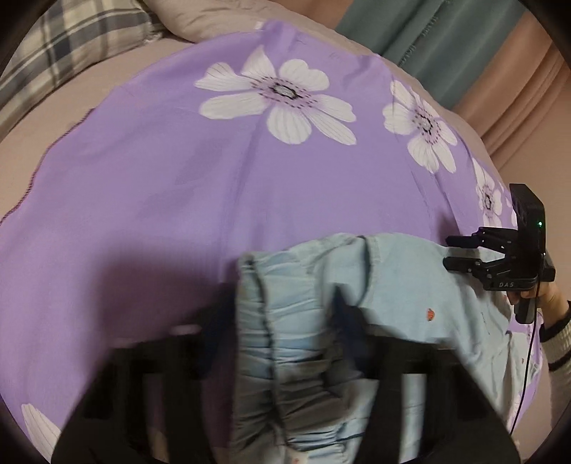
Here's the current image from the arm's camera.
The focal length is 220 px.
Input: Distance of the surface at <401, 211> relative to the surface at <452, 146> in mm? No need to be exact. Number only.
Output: 353
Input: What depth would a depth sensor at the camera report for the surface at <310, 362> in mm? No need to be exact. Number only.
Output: 101
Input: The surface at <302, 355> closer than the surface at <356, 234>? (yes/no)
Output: Yes
